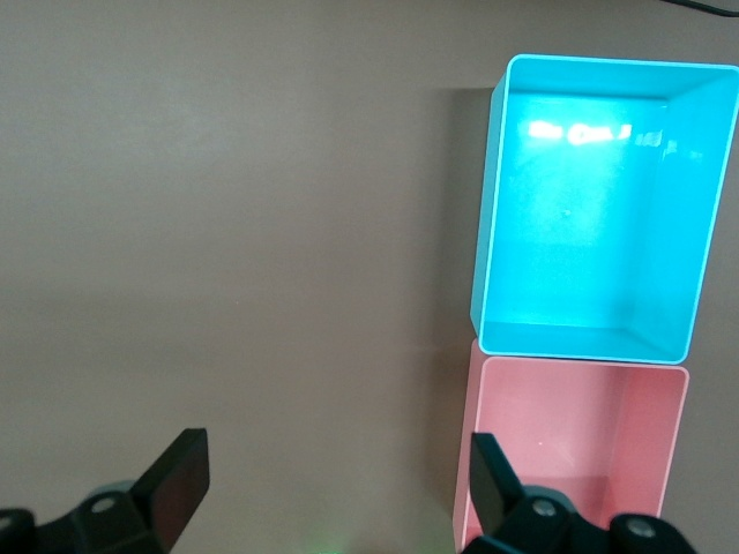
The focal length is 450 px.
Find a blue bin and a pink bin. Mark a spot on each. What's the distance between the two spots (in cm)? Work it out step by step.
Blue bin: pixel (606, 158), depth ≈ 56.3 cm
Pink bin: pixel (586, 429), depth ≈ 63.3 cm
Offset in the image plane ≈ 36.8 cm
Depth offset = 63.3 - 56.3 = 7.0 cm
Distance = sqrt(offset in the image plane^2 + depth offset^2) = sqrt(36.8^2 + 7.0^2) = 37.5 cm
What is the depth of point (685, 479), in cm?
64.4
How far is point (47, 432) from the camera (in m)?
0.65
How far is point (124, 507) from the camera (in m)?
0.11
